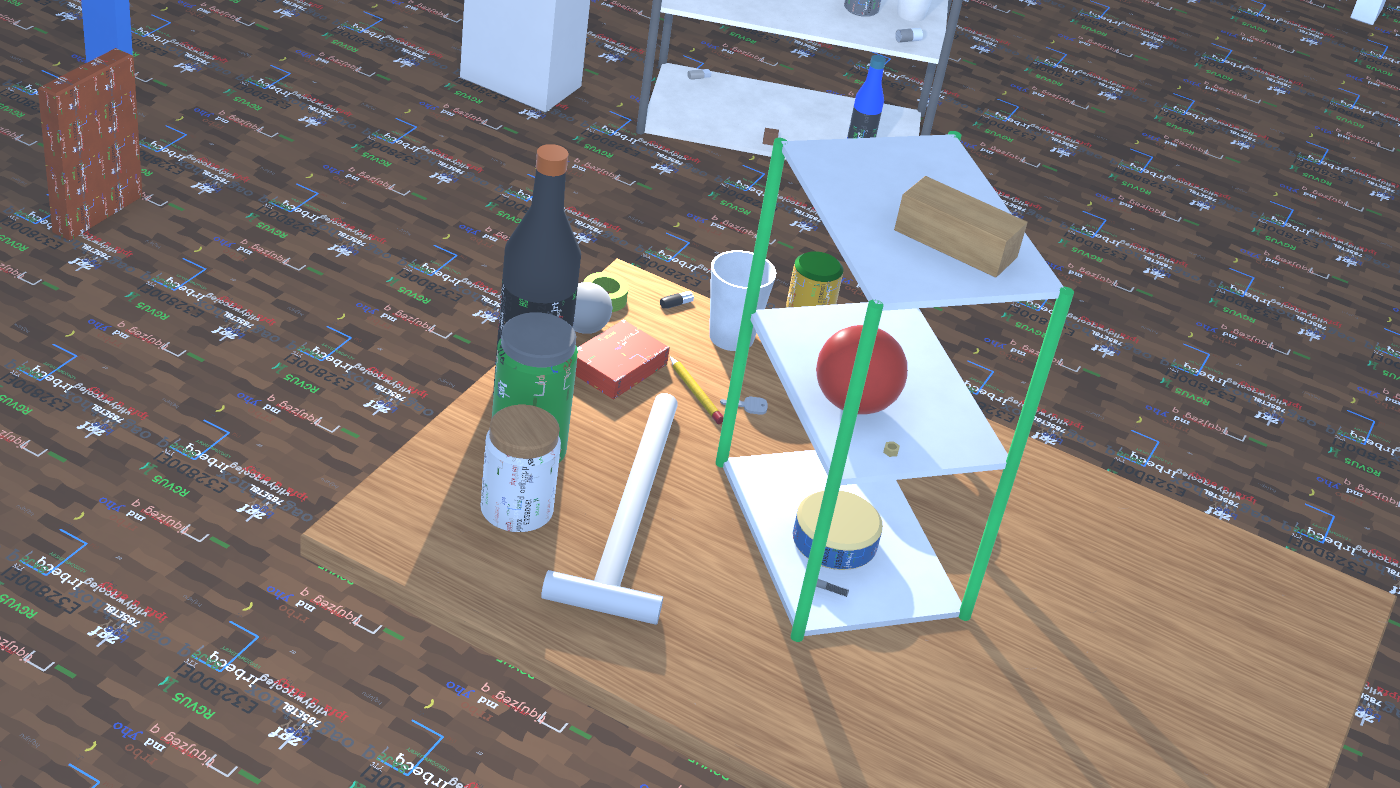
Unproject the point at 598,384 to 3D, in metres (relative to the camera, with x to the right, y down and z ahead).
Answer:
(-0.108, -0.010, 1.983)

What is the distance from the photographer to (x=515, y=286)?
6.039ft

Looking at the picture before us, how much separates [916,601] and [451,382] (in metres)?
1.58

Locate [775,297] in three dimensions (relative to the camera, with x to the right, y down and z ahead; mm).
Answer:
(144, -184, 3542)

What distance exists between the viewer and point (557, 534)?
1.81 metres

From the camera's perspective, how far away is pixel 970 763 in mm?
1650

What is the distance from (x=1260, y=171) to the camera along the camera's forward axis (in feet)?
13.68

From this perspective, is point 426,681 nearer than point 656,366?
No

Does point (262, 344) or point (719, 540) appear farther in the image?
point (262, 344)

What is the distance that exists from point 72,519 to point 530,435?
53.72 inches

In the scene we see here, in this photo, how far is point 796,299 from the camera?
199.9cm

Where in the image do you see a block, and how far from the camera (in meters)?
(960,226), 1.549 meters

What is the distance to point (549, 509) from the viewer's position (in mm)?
1802

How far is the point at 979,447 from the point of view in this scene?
1682 mm

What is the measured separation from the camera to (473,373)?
10.643 feet

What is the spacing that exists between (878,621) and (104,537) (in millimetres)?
1506

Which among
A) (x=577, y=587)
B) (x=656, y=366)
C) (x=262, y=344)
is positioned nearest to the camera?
(x=577, y=587)

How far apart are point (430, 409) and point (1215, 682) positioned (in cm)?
169.5

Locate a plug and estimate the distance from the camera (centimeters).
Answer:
(676, 299), 211.6 centimeters
